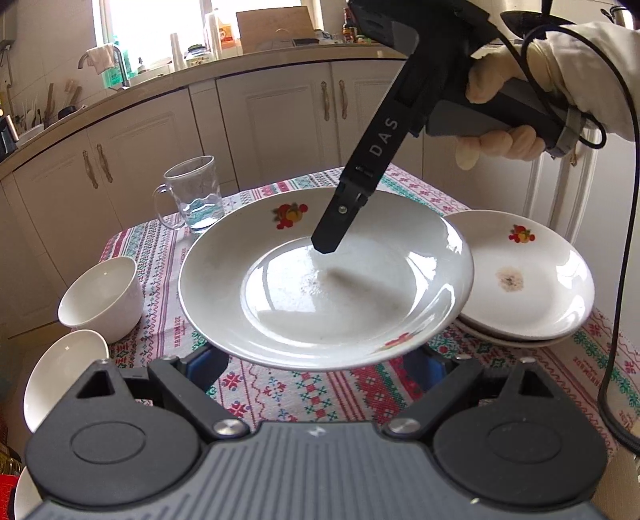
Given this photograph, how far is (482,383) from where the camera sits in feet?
0.272

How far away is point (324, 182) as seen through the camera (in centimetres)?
50.6

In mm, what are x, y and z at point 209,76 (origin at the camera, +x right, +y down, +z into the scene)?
(-319, -577, 710)

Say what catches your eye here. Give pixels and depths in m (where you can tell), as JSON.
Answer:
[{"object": "cable", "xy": [621, 281]}, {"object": "red fruit motif", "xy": [288, 216], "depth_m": 0.232}]

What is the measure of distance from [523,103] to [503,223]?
17.5 cm

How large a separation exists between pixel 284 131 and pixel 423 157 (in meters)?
0.595

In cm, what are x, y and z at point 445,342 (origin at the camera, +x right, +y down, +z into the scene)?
(10.3, 5.8, 22.0)

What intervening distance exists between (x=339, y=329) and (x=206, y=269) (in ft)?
0.293

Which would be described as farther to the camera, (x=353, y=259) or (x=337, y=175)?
(x=337, y=175)

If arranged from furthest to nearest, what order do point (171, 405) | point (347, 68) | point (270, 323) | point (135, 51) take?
point (135, 51) > point (347, 68) > point (270, 323) > point (171, 405)

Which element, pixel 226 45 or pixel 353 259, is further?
pixel 226 45

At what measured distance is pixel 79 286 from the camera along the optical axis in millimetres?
271

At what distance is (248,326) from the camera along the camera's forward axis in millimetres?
157

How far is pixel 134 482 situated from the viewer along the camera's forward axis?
0.037 m

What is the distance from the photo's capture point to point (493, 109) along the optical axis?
143mm

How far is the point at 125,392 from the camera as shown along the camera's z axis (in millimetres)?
70

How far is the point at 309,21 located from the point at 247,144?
2.606ft

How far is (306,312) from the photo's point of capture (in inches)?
6.71
